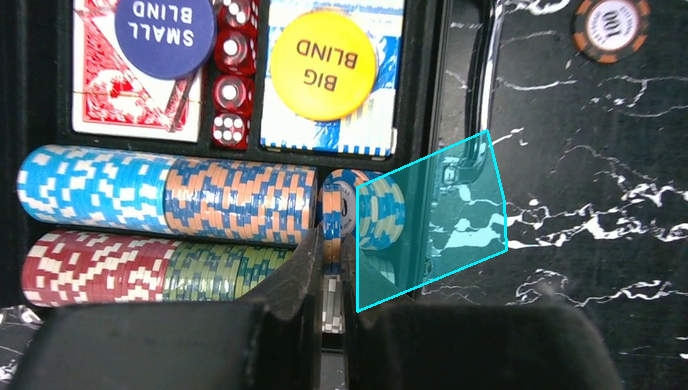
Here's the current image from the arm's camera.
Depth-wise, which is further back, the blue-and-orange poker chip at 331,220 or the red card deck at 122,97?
The red card deck.

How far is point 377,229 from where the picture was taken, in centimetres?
About 16.5cm.

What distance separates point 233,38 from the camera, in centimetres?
About 17.0cm.

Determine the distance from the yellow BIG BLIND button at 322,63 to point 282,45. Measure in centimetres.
About 2.0cm.

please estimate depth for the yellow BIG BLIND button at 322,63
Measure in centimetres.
About 16.0cm.

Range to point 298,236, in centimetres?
About 16.4cm.

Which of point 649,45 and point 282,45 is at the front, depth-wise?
Point 282,45.

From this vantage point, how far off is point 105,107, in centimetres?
About 17.6cm.

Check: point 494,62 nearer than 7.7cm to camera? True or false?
False.

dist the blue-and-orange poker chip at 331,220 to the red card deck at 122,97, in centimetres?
About 12.9cm.

